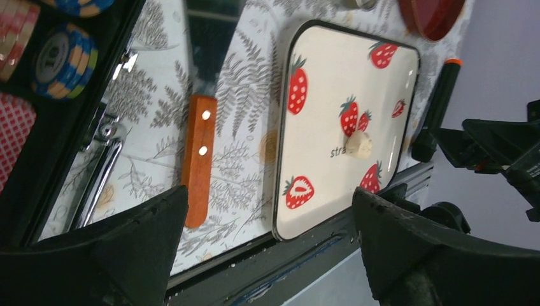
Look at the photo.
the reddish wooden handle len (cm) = 11.3
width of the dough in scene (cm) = 4.1
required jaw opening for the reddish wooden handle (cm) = 2.3
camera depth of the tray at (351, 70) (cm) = 37.1
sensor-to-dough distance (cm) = 39.3
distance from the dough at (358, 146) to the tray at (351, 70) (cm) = 10.7
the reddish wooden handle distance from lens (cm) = 22.1
